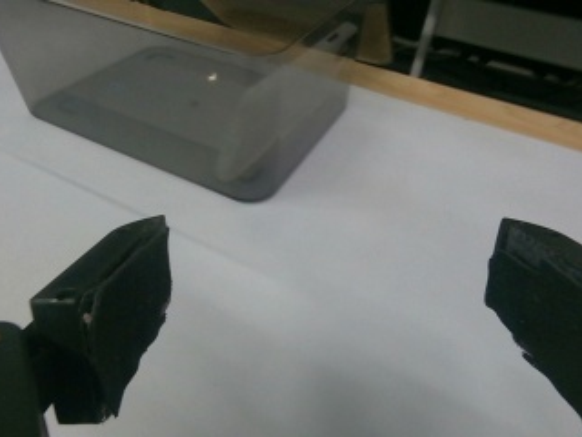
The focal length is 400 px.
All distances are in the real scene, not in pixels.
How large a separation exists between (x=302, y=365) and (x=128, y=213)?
14.2cm

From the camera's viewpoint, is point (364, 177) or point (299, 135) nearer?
point (299, 135)

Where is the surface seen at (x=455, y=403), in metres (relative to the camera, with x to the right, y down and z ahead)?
(0.074, 0.083, 0.177)

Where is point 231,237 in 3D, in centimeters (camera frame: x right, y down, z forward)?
(-3.5, 1.1, 23.6)

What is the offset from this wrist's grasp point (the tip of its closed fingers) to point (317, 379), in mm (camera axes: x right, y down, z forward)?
(4, 67, 68)

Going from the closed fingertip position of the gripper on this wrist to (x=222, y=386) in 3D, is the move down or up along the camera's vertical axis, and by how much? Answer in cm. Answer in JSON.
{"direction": "down", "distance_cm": 6.9}

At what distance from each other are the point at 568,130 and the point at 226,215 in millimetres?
350

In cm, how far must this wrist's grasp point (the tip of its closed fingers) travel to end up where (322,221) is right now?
13.9

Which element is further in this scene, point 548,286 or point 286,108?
point 286,108

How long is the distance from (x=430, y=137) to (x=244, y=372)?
0.242 m

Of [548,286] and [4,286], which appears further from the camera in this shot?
[4,286]

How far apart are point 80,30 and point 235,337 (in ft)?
0.636

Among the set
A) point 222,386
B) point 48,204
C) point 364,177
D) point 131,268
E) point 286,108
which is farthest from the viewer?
point 364,177

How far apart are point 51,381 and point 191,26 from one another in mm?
413

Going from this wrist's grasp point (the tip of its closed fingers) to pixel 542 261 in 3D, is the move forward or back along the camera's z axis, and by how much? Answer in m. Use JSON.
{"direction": "back", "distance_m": 0.036}

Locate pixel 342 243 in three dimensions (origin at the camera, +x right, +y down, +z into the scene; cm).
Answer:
(3.1, 1.5, 23.8)

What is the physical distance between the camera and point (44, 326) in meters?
0.060

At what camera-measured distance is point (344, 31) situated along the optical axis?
0.865 ft

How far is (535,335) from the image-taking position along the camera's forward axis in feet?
0.256

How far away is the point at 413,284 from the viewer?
0.220 meters

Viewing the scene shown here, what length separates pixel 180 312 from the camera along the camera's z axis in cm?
20.0

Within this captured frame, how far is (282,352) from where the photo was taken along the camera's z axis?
188 mm

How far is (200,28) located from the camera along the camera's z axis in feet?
1.307

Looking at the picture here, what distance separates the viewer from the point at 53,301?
0.193ft

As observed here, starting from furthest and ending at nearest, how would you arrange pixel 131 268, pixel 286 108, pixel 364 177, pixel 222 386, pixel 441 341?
pixel 364 177, pixel 286 108, pixel 441 341, pixel 222 386, pixel 131 268

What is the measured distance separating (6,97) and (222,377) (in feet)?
1.024

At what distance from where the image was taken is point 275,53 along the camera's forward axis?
18.9 centimetres
